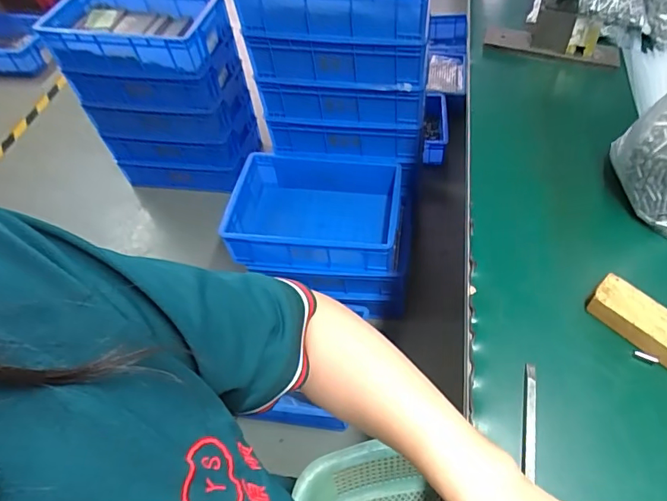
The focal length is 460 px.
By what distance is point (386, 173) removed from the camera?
1.248 meters

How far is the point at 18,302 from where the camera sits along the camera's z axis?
20.2 centimetres

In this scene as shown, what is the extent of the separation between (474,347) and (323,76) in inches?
35.13

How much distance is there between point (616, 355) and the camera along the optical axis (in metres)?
0.378

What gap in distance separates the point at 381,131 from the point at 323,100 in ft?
0.510

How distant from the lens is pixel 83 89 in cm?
148.8

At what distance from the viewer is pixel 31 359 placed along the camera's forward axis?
19.0cm

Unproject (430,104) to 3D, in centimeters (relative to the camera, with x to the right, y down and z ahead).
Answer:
(39.8, -55.6, 182.5)

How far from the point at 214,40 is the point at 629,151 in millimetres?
1240

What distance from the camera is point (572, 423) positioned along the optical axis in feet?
1.137

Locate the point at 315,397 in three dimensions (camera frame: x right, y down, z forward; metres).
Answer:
(-0.011, 0.111, 0.344)

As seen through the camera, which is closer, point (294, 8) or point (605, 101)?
point (605, 101)

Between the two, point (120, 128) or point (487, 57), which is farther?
point (120, 128)

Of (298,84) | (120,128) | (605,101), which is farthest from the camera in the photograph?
(120,128)

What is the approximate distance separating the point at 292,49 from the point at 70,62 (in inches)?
26.92

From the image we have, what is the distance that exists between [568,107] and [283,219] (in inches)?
34.54

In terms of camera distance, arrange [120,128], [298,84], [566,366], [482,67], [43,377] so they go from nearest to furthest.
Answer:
[43,377]
[566,366]
[482,67]
[298,84]
[120,128]

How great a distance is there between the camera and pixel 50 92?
2136 mm

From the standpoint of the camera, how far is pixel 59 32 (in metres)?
1.368

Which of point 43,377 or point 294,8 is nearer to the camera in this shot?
point 43,377

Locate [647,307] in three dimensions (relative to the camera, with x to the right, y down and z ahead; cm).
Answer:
(29.8, 5.3, 38.8)

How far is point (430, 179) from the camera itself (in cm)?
164.5

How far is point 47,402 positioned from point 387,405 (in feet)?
0.612
